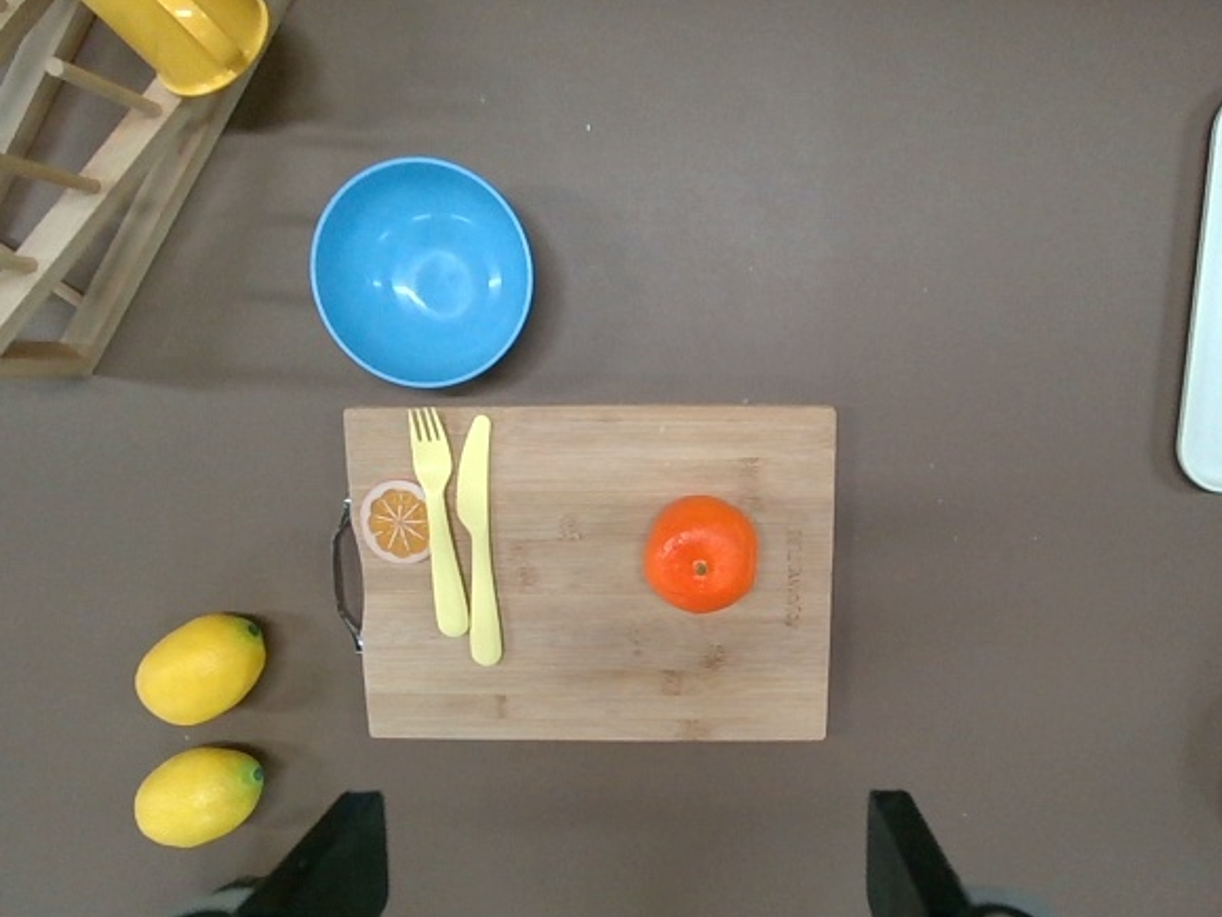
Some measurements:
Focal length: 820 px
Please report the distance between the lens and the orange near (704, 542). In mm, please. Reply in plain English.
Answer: The range from the camera to the orange near (704, 542) is 497 mm.
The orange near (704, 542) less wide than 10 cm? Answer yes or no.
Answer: Yes
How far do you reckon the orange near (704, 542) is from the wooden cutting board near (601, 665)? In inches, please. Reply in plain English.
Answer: Taking depth into account, the orange near (704, 542) and the wooden cutting board near (601, 665) are 5.5 in apart.
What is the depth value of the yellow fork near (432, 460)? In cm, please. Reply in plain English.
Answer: Along the camera's viewing axis, the yellow fork near (432, 460) is 54.6 cm out.
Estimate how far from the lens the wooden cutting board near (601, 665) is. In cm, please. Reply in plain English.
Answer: In this image, the depth of the wooden cutting board near (601, 665) is roughly 57.6 cm.
